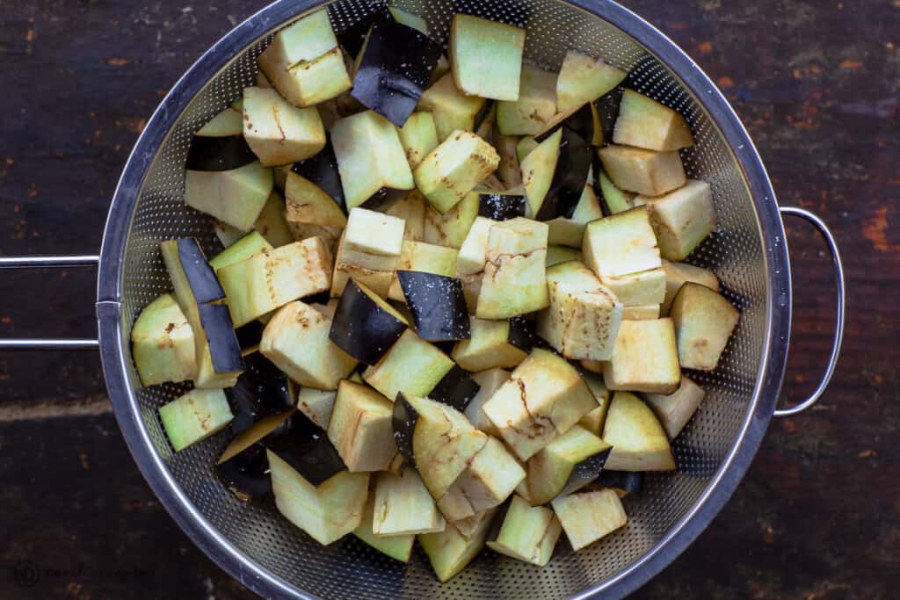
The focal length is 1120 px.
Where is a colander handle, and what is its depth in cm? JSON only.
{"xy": [838, 312], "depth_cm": 40.4}
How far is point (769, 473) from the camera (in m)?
0.458
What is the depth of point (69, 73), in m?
0.442
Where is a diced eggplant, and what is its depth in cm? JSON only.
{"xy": [275, 278], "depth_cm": 39.1}
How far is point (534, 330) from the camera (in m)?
0.408
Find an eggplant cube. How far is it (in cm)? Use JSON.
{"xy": [538, 403], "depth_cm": 38.3}
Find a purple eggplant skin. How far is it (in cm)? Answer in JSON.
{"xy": [395, 68], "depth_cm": 38.9}
